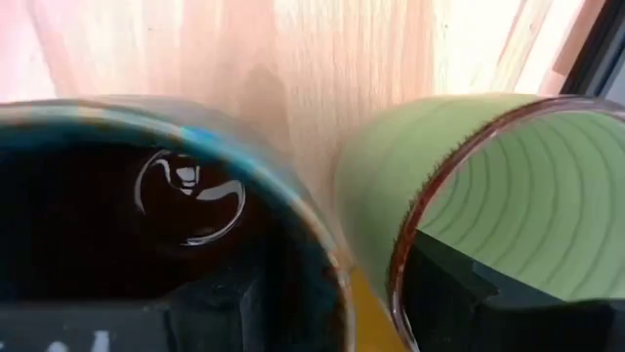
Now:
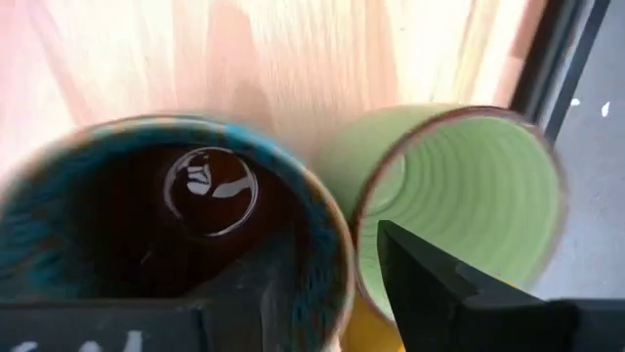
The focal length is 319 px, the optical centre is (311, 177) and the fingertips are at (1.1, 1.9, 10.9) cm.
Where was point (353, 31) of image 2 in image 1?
[390, 22]
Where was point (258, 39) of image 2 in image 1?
[281, 21]
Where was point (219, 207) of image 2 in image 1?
[202, 210]
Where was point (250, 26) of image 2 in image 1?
[273, 5]
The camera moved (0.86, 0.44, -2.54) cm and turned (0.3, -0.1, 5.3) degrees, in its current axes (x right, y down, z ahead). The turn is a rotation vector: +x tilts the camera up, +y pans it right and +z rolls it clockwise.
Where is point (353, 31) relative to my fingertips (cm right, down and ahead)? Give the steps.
Same point in image 1: (390, 22)
Lens distortion: small
Corrected for the turn = (390, 22) rotated by (-0.3, 0.1, -5.3) degrees = (376, 17)
Disparity in x = 376 - 353 = 23 px
Pixels from centre = 376 - 311 = 65 px
Depth = (focal length · move right - pixels from centre · move ahead) / disparity = (319 · 0.86 - 65 · (-2.54)) / 23 = (274.34 - (-165.1)) / 23 = 439.44 / 23 = 19.1 cm
Right of the camera = (x - centre x) · depth / focal length = (353 - 311) · 19.1 / 319 = 2.5 cm
Down from the camera = (y - centre y) · depth / focal length = (31 - 177) · 19.1 / 319 = -8.7 cm
From the fingertips = (right, down, depth) - fingertips = (2.5, -8.7, 19.1) - (1.1, 1.9, 10.9) = (1.4, -10.6, 8.2) cm
Would the fingertips close on that exact spot? no
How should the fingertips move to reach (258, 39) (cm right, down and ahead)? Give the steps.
Same point in image 1: (281, 21)
Lens distortion: small
Corrected for the turn = (281, 21) rotated by (-0.3, 0.1, -5.3) degrees = (267, 26)
Disparity in y = 26 - 39 = -13 px
Pixels from centre = 26 - 177 = -151 px
Depth = (focal length · move down - pixels from centre · move ahead) / disparity = (319 · 0.44 - (-151) · (-2.54)) / (-13) = (140.36 - 383.54) / (-13) = -243.18 / (-13) = 18.7 cm
Right of the camera = (x - centre x) · depth / focal length = (258 - 311) · 18.7 / 319 = -3.1 cm
Down from the camera = (y - centre y) · depth / focal length = (39 - 177) · 18.7 / 319 = -8.1 cm
From the fingertips = (right, down, depth) - fingertips = (-3.1, -8.1, 18.7) - (1.1, 1.9, 10.9) = (-4.2, -10.0, 7.8) cm
Would the fingertips close on that exact spot? no
